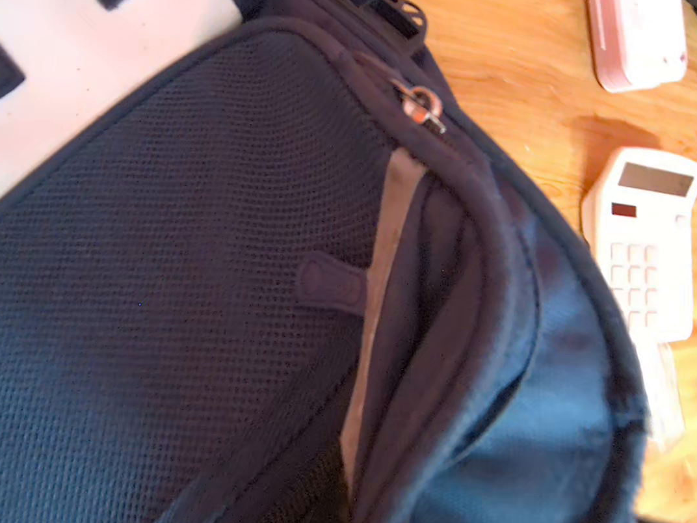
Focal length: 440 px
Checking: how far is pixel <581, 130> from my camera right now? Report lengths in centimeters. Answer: about 36.4 cm
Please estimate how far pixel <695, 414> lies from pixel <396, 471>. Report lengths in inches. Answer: about 20.4 in
